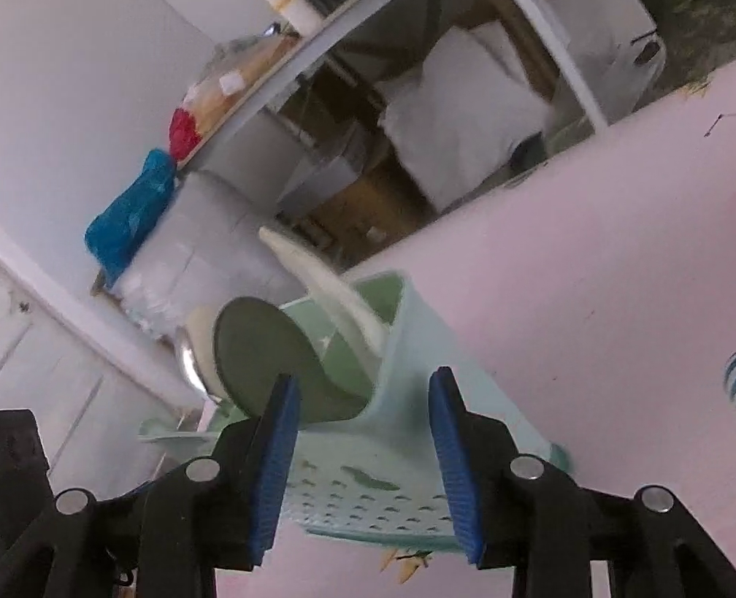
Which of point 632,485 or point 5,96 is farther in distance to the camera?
point 5,96

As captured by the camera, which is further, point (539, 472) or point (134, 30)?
point (134, 30)

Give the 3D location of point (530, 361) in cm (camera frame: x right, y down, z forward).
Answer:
(10.0, 3.9, 26.2)

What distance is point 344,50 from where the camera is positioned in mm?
1748

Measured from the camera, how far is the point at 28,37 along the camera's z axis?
1.369 meters

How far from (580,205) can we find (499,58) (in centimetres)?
121.0

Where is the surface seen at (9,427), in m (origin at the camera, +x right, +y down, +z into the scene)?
(-0.199, 0.075, 0.185)

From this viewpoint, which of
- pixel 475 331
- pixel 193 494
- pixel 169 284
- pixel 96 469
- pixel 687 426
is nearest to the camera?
pixel 193 494

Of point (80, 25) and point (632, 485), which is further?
point (80, 25)

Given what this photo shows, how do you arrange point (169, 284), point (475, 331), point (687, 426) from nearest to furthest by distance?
point (687, 426) → point (475, 331) → point (169, 284)

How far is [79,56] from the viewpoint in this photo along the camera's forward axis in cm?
157.2

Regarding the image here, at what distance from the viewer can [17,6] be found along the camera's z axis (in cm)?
132.3

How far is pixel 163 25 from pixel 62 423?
6.901 ft

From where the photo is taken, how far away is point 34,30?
55.01 inches

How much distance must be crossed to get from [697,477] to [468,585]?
12.2cm

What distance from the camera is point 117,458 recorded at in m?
1.597

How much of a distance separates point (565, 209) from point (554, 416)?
17.5cm

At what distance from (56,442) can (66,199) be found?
0.974 metres

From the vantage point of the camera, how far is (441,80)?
1.291 meters

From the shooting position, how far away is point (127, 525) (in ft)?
0.225

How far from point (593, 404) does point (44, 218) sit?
1814 mm

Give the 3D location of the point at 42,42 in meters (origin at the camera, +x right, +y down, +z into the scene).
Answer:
(-1.526, -1.178, 1.431)

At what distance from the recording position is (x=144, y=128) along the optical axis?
5.849ft
